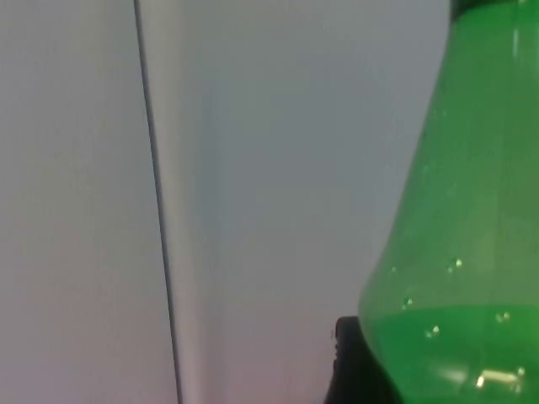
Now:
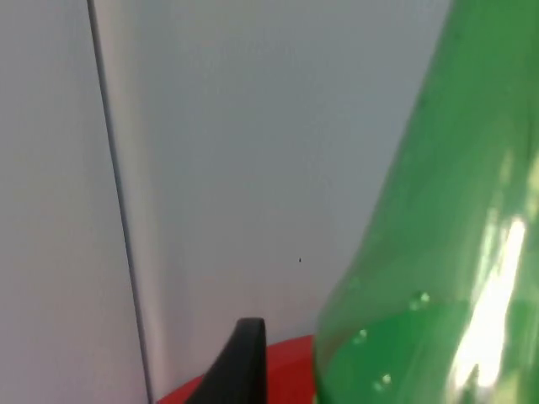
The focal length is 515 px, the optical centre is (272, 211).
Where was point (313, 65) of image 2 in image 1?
[347, 165]
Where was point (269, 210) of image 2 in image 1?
[304, 300]
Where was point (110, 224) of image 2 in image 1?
[158, 321]
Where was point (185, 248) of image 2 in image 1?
[225, 339]
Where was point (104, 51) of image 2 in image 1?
[162, 171]
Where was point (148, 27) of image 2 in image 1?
[200, 146]
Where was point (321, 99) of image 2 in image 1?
[353, 195]
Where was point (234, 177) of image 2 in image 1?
[272, 271]
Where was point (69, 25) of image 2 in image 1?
[133, 151]
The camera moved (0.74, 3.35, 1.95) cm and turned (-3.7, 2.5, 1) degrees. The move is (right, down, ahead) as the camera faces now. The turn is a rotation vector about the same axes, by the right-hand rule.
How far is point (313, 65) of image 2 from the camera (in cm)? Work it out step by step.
Same point in image 1: (347, 165)
Lens distortion: small
With the camera's turn undone = (347, 165) rotated by (3.7, -2.5, -1) degrees = (324, 130)
Parallax in y = 130 - 65 = 65 px
Pixels from centre = 130 - 211 = -81 px
Depth = (focal length * move down - pixels from centre * move ahead) / parallax = (515 * 3.35 - (-81) * 1.95) / 65 = (1725.25 - (-157.95)) / 65 = 1883.2 / 65 = 29.0 cm
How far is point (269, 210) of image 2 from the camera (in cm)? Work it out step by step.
Same point in image 1: (304, 300)
Lens distortion: small
With the camera's turn undone = (304, 300) rotated by (3.7, -2.5, -1) degrees = (283, 266)
Parallax in y = 266 - 210 = 56 px
Pixels from centre = 266 - 211 = 55 px
Depth = (focal length * move down - pixels from centre * move ahead) / parallax = (515 * 3.35 - 55 * 1.95) / 56 = (1725.25 - 107.25) / 56 = 1618 / 56 = 28.9 cm
